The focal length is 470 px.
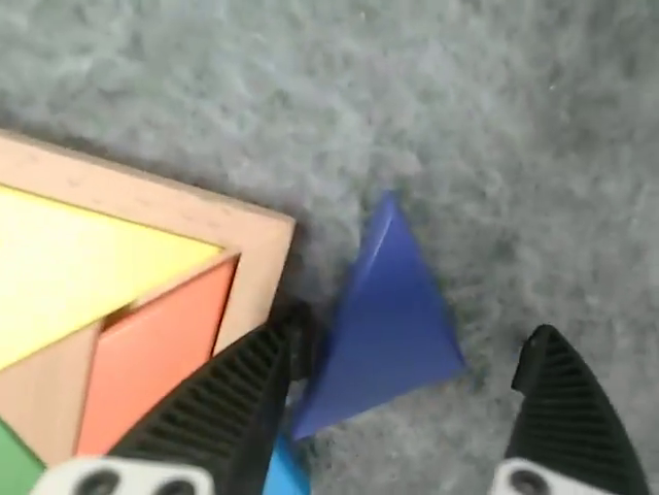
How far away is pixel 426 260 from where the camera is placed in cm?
11.9

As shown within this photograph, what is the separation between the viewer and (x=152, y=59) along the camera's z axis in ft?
0.34

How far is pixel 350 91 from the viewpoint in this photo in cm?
10.8

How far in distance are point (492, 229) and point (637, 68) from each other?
0.161 ft

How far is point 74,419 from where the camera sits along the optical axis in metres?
0.12

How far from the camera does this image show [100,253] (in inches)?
4.38

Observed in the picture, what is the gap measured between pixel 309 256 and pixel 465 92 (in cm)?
5.4

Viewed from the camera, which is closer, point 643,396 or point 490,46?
point 490,46

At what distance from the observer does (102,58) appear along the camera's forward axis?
10.4 cm

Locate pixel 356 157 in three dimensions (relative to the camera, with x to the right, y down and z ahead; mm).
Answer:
(8, -20, 112)

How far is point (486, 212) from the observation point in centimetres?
11.7

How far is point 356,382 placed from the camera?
0.12 metres

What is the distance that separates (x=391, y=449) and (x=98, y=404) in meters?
0.08

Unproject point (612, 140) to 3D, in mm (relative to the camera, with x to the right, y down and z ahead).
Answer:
(69, -24, 113)

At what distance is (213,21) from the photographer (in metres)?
0.10

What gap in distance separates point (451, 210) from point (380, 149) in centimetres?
2.4

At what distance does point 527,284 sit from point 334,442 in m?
0.07

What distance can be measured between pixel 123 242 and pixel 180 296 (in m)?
0.02

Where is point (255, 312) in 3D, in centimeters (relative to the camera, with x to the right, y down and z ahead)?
(-1.7, 1.8, 11.6)
